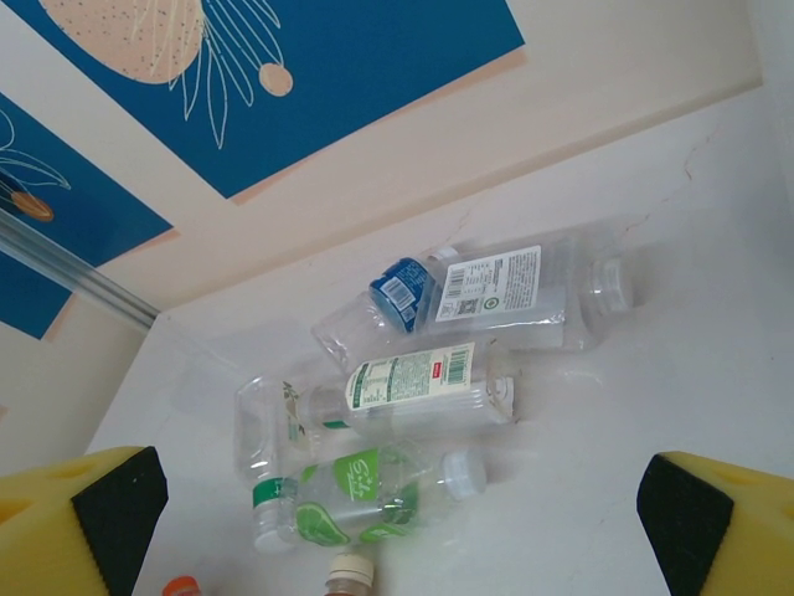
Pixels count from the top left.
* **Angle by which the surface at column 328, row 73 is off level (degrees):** 90
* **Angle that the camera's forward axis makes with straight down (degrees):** 52
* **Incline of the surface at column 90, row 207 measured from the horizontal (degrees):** 89
